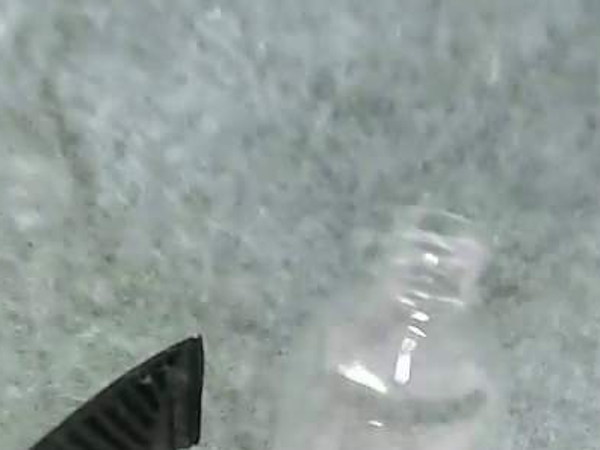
### In this picture, how far from the camera is point 538,58?
13.2 cm.

### depth check: point 34,106 vs point 581,287, which is farther
Point 581,287.

### In the actual world, point 34,106 is how far from point 275,138?
4.6 cm.

### Point 289,304 is how far from the camera?
14.6 cm.

### From the viewpoint of this shot, is point 275,138 under 7.9 cm away?
No.

